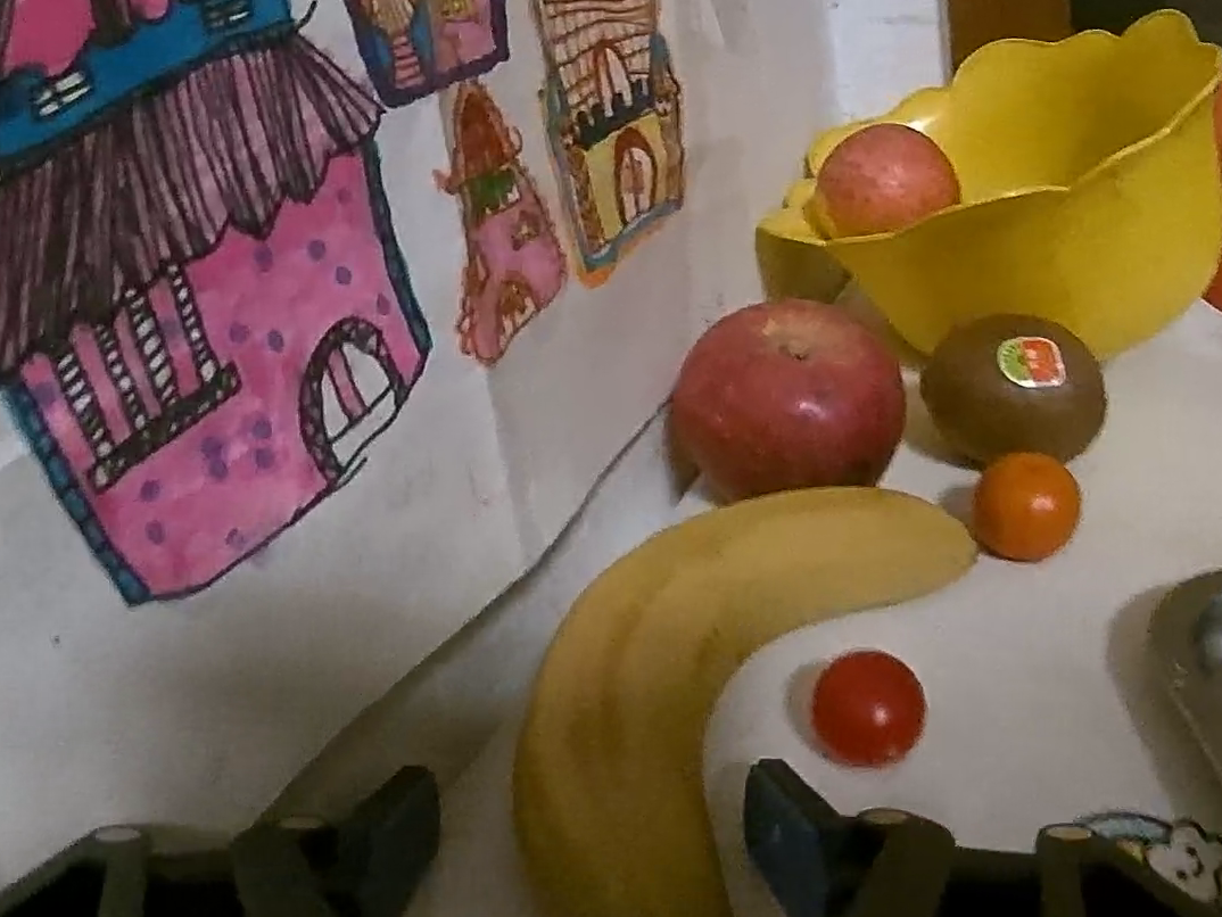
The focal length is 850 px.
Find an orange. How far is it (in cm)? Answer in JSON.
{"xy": [1026, 496], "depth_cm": 21.3}
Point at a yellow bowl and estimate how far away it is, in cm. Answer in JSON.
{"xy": [1090, 219], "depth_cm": 22.0}
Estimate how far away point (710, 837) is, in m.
0.145
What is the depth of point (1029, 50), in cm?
32.1
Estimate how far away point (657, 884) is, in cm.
13.5
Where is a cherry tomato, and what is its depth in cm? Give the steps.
Location: (868, 707)
Opposite edges: (868, 651), (868, 765)
Span in pixels = 765 - 651 = 114 px
Physical span ≈ 2.4 cm
Depth = focal length * physical span / span in pixels = 850 * 2.4 / 114 = 17.9 cm
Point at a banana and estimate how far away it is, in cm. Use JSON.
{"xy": [610, 804], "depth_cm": 14.3}
